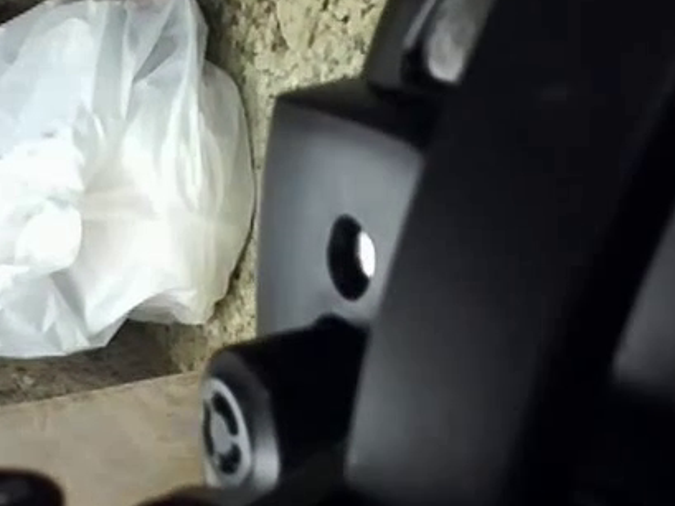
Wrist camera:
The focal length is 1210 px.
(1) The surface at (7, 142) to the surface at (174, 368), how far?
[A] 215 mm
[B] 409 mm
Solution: [A] 215 mm
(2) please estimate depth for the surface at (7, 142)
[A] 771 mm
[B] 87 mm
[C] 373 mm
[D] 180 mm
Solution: [A] 771 mm
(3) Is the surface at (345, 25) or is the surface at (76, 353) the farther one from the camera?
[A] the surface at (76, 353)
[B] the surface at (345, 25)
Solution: [A] the surface at (76, 353)
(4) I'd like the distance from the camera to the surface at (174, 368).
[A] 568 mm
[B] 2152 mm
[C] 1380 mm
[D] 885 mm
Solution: [D] 885 mm
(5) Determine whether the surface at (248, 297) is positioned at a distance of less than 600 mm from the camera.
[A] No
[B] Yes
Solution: [A] No
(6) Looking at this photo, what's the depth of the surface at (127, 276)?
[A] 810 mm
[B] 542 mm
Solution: [A] 810 mm
